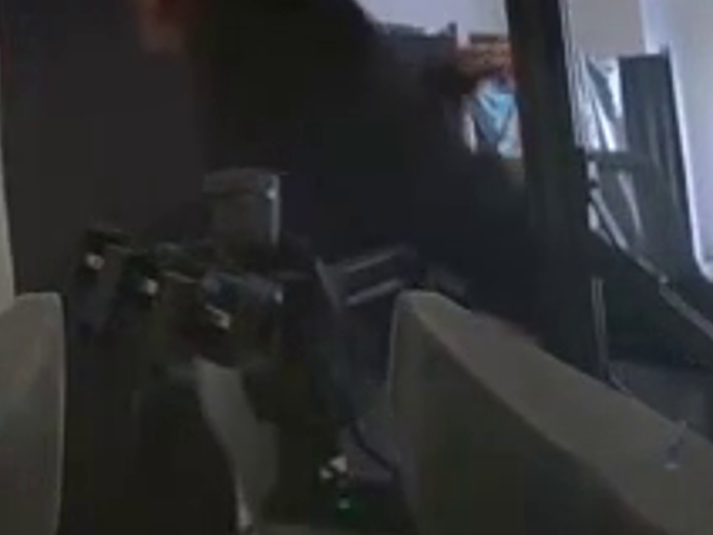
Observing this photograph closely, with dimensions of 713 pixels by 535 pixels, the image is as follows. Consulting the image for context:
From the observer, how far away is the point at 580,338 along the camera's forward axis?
837 mm

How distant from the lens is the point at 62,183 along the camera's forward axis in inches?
104.65

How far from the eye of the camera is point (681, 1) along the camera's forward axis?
5380 millimetres

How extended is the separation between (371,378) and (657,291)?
0.888 feet

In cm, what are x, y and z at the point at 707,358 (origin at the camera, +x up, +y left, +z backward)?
(-5.8, -23.0, -80.3)

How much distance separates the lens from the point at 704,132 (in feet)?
17.734

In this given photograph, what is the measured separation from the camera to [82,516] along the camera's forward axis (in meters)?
2.797

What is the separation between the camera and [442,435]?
97mm

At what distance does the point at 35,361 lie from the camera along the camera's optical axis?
0.086 metres

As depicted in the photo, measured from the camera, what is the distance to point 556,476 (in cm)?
8.0

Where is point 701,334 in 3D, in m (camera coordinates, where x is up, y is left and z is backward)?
(-0.042, -0.226, -0.802)

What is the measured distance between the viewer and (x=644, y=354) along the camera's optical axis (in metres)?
0.878

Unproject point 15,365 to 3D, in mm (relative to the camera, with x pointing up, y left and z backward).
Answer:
(-8, 27, -84)
